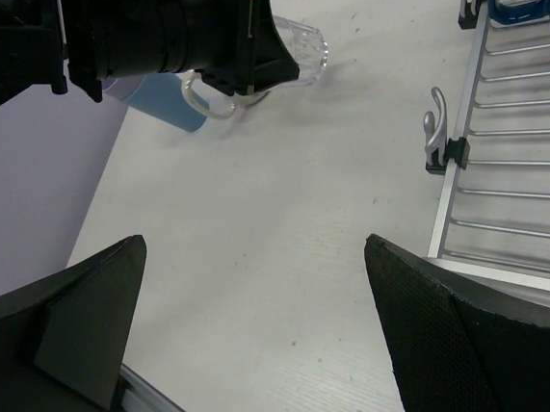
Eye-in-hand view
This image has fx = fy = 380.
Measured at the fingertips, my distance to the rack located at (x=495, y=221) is 238 mm.
